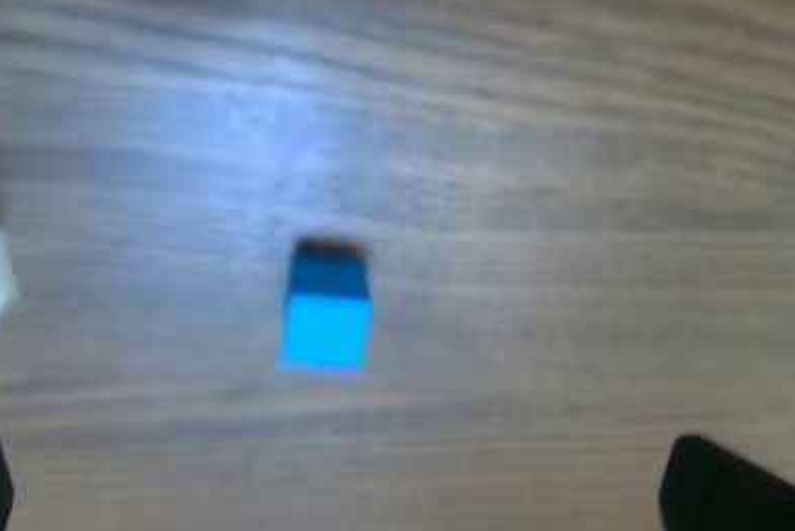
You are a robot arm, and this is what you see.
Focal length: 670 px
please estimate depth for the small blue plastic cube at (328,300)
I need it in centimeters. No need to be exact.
20

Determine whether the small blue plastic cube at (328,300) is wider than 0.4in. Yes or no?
Yes

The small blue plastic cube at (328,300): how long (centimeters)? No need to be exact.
4

